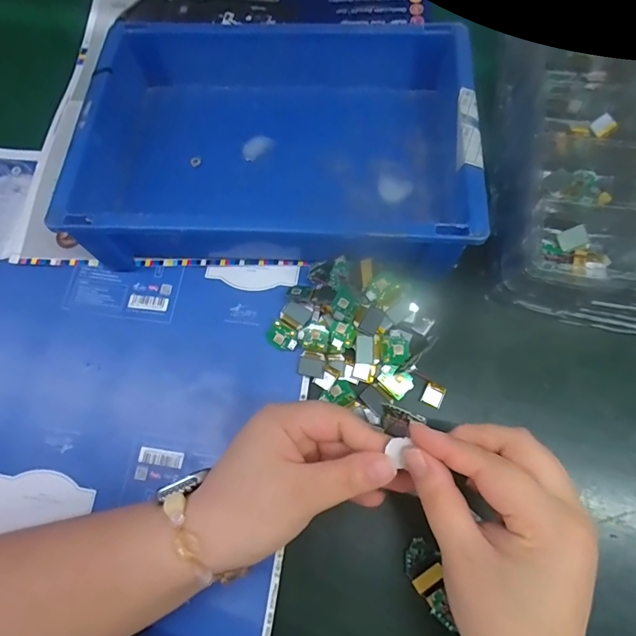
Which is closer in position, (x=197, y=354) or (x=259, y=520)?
(x=259, y=520)

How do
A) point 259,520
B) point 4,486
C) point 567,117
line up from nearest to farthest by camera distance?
point 259,520 → point 4,486 → point 567,117

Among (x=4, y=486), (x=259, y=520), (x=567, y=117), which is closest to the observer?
(x=259, y=520)

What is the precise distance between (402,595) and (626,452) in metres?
0.186

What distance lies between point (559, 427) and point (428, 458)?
0.145 m

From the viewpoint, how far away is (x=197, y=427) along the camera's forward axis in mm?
314

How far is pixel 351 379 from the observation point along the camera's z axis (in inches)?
12.37

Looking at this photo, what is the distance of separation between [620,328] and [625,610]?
7.36 inches

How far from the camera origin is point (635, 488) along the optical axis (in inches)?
11.57

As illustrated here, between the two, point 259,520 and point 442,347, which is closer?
point 259,520

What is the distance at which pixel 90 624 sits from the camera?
22.0cm

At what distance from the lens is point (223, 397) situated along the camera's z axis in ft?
1.043

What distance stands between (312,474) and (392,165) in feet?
0.872

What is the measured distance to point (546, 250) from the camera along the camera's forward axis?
0.984ft

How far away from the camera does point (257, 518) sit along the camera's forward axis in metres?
0.216

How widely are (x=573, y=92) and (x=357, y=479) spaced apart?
0.346 metres

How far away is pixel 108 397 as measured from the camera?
323mm

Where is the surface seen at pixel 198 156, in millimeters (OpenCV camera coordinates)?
(-107, -145, 378)

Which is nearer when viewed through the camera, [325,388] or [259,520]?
[259,520]

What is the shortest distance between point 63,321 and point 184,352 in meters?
0.104

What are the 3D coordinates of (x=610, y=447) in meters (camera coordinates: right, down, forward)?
(0.206, 0.092, 0.299)

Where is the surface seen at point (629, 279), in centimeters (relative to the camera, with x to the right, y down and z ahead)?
(20.8, -2.6, 28.3)

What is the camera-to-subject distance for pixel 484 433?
22.7 centimetres
